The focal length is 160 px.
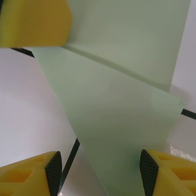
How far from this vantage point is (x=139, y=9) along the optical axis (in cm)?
12.0

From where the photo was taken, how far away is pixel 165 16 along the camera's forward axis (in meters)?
0.12

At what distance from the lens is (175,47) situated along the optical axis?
0.369 ft

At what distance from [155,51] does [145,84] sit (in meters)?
0.03

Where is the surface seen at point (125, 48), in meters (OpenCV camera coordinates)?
(0.020, -0.036, 0.118)

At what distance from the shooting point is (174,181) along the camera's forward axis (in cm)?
5.8

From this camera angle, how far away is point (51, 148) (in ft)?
0.38

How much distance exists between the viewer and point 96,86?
0.12 meters

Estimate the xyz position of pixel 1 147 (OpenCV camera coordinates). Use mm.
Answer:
(-73, 38, 121)

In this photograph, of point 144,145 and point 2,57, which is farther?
point 2,57

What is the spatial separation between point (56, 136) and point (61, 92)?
0.107 ft

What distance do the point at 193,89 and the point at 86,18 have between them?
0.09 metres

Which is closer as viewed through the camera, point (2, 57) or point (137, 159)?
point (137, 159)

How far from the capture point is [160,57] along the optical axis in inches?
4.46

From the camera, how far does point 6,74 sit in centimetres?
12.9

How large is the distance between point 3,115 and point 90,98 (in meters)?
0.07
